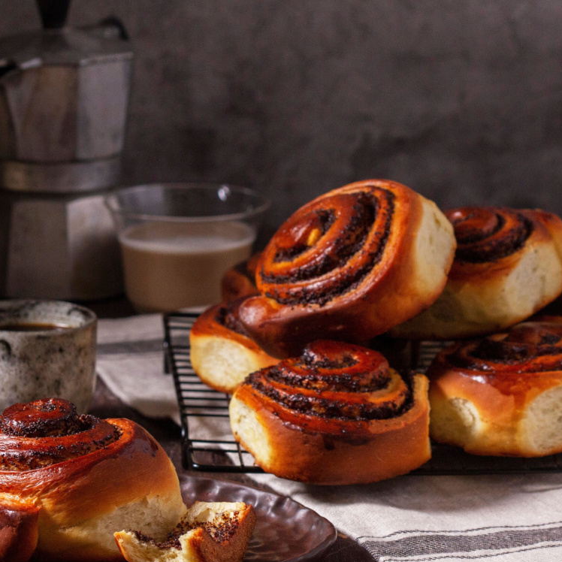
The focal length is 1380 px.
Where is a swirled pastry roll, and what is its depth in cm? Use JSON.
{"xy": [63, 484], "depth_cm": 53.4}
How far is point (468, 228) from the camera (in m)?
0.697
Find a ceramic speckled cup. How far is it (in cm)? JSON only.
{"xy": [23, 355], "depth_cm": 66.1}
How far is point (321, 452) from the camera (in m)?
0.596
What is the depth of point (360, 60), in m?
1.085
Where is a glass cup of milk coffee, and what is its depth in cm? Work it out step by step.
Location: (182, 240)
Edges: (124, 270), (267, 200)
Size in pixels = sqrt((267 - 124)^2 + (270 - 200)^2) = 159 px
True size: about 10.0 cm
Distance from the camera = focal length * true size / size in pixels = 1380 * 10.0 / 159 = 86.8 cm
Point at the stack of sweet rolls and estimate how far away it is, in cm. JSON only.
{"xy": [435, 285], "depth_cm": 65.5}
